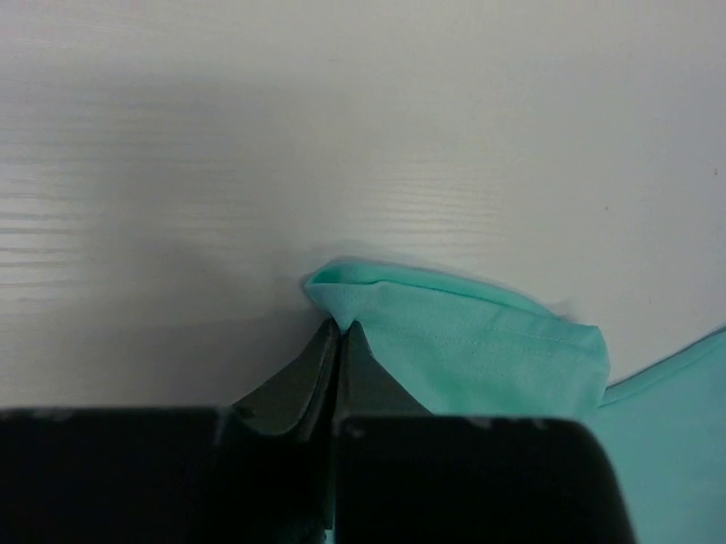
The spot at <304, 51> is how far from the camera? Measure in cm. It's 13.4 cm away.
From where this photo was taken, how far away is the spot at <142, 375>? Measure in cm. Maybe 12.6 cm.
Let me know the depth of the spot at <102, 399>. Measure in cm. 12.2 cm.
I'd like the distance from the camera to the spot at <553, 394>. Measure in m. The spot at <553, 394> sits about 0.208 m away.
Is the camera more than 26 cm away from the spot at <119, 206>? No.
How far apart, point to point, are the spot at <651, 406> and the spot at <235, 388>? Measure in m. Estimated: 0.241 m.
